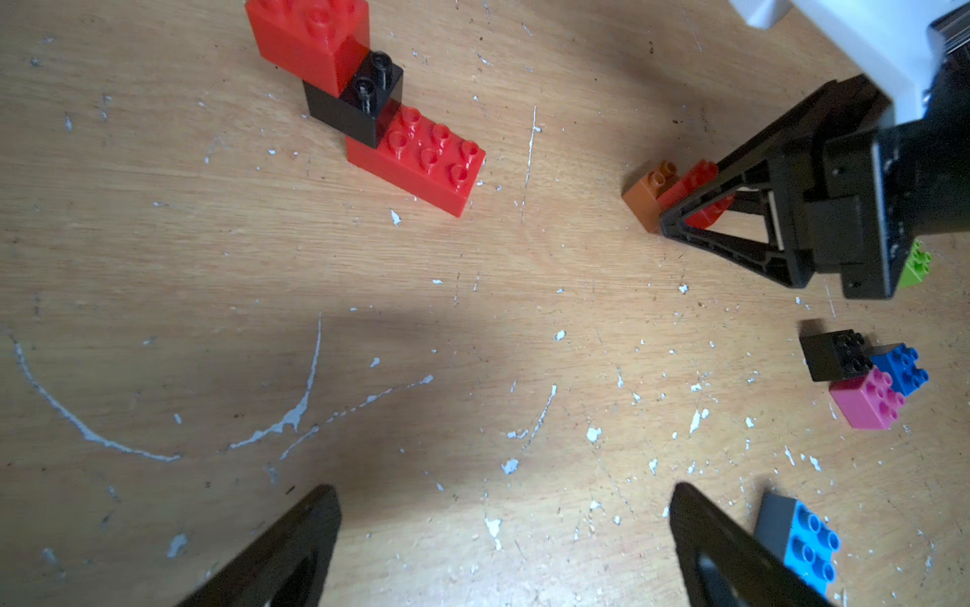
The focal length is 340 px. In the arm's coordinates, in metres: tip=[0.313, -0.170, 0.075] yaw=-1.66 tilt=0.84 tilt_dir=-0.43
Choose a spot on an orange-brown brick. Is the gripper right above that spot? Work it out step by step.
Orange-brown brick: pixel (641, 197)
Spot straight below the gripper: (445, 470)
Gap right in the picture ~ 0.118 m
Gap up in the picture ~ 0.151 m
Picture right, in the arm's axes = (cos(yaw), sin(yaw)) = (cos(-1.66), sin(-1.66)) = (-0.089, -0.996)
Picture up, in the arm's axes = (-sin(yaw), cos(yaw)) = (0.996, -0.089)
Move = gap right * picture right + gap up * picture up = 0.118 * (-0.089, -0.996) + 0.151 * (0.996, -0.089) = (0.140, -0.131) m
New position = tip + move = (0.313, -0.170) + (0.140, -0.131) = (0.453, -0.301) m
Length of the move = sqrt(0.140**2 + (-0.131)**2) = 0.192 m
Lined up (within 0.02 m)? 0.192 >= 0.02, so no
